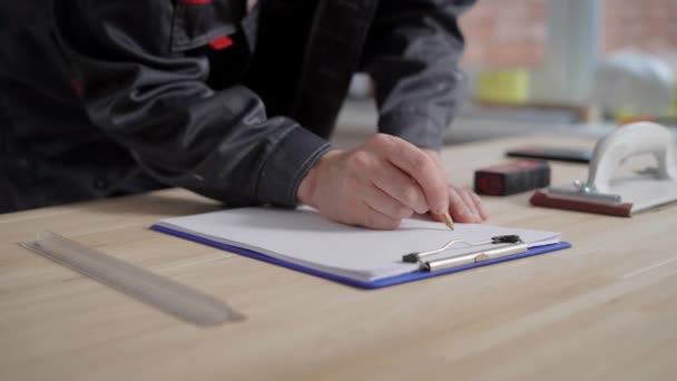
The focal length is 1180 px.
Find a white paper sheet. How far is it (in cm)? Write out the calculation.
Pixel: (339, 237)
Edge pixels: (158, 224), (556, 241)
Apparent span = sqrt((556 - 158)^2 + (241 - 224)^2) = 398 px
True span: about 37.1 cm
Distance from the camera = focal length * true span / apparent span = 1180 * 37.1 / 398 = 110.0 cm
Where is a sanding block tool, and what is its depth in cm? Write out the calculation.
Pixel: (622, 185)
Edge pixels: (532, 204), (674, 149)
Apparent span = sqrt((674 - 532)^2 + (204 - 149)^2) = 152 px
True span: about 16.7 cm
Distance from the camera = focal length * true span / apparent span = 1180 * 16.7 / 152 = 129.6 cm
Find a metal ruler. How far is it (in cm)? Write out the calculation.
Pixel: (134, 282)
Edge pixels: (20, 244), (241, 320)
Apparent span = sqrt((241 - 20)^2 + (320 - 244)^2) = 234 px
True span: about 19.2 cm
Distance from the camera = focal length * true span / apparent span = 1180 * 19.2 / 234 = 96.8 cm
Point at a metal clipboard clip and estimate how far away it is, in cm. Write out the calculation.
Pixel: (472, 256)
Edge pixels: (402, 260), (527, 244)
Apparent span = sqrt((527 - 402)^2 + (260 - 244)^2) = 126 px
True span: about 11.1 cm
Distance from the camera = focal length * true span / apparent span = 1180 * 11.1 / 126 = 104.0 cm
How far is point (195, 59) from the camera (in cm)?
129.4
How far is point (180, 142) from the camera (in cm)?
123.8
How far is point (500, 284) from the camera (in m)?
0.97
